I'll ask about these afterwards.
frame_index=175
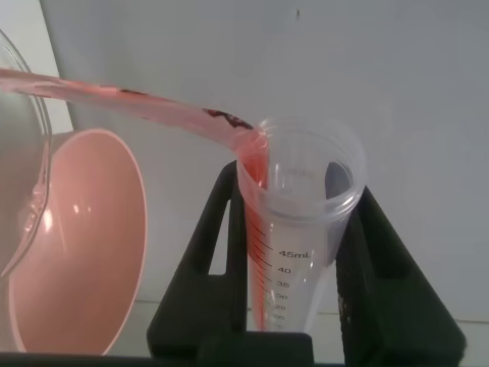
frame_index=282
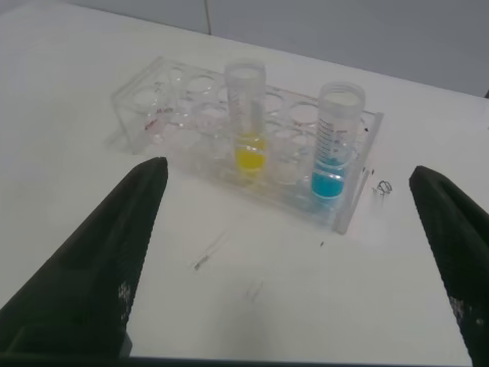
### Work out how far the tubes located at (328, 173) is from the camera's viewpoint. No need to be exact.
0.26 m

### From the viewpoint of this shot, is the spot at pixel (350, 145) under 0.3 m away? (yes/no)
yes

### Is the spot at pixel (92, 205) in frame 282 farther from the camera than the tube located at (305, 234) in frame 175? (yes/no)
yes

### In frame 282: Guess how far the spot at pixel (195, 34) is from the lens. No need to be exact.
0.53 m

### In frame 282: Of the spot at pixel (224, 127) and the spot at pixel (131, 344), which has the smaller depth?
the spot at pixel (131, 344)

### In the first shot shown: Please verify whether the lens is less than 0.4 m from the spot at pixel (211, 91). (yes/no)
yes

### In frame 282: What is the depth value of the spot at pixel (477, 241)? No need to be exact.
0.08 m

